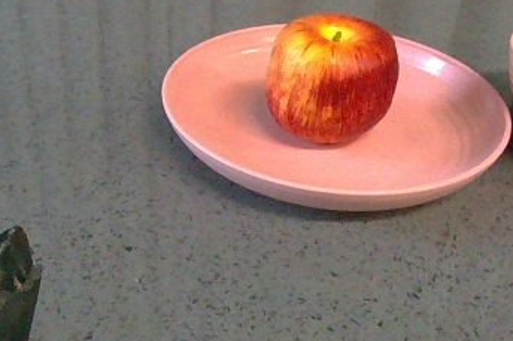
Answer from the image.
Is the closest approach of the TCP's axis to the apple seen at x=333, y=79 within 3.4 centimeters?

No.

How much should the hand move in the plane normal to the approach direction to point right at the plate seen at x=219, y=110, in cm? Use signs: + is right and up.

-0.7, -11.0

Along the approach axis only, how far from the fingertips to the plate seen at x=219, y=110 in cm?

23.2

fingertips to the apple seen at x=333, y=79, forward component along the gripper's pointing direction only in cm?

18.5

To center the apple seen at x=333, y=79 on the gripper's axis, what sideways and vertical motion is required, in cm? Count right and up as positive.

4.9, -6.5

